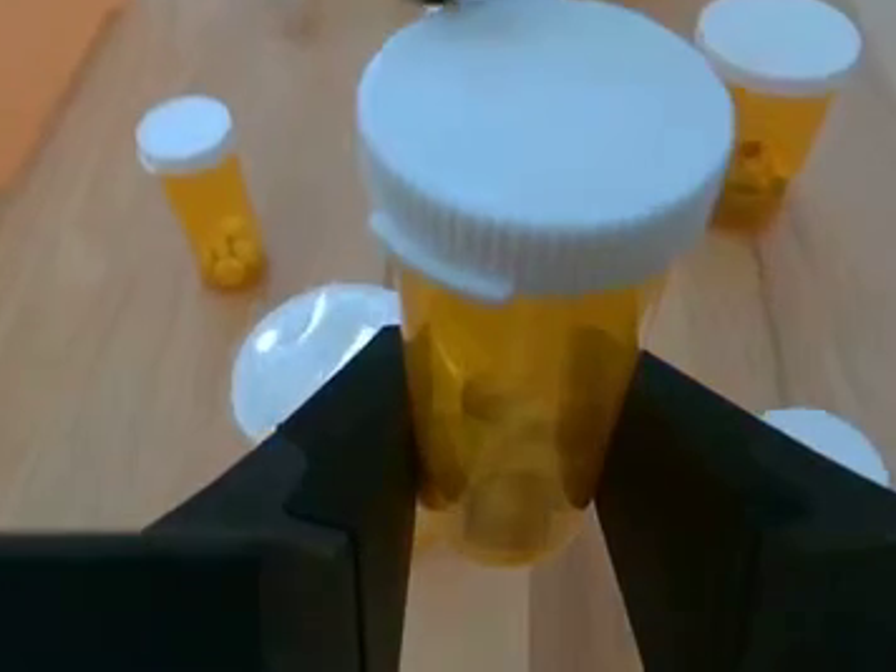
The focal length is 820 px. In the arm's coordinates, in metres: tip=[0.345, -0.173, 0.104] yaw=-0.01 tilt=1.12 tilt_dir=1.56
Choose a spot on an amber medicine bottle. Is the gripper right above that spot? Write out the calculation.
Amber medicine bottle: pixel (529, 270)
Spot straight below the gripper: (505, 368)
Gap right in the image ≈ -0.004 m
Gap up in the image ≈ -0.025 m, ignoring height (the point only appears above the landing spot because of the viewpoint)
Image right, in the arm's axes = (cos(yaw), sin(yaw)) = (cos(-0.01), sin(-0.01)) = (1.000, -0.010)
Image up, in the arm's axes = (-sin(yaw), cos(yaw)) = (0.010, 1.000)
Move = gap right × image right + gap up × image up = -0.004 × (1.000, -0.010) + (-0.025) × (0.010, 1.000) = (-0.004, -0.025) m
Target = tip + move = (0.345, -0.173) + (-0.004, -0.025) = (0.341, -0.198) m
Length of the move = √((-0.004)² + (-0.025)²) = 0.025 m
Lined up (within 0.02 m)? 0.025 ≥ 0.02, so no
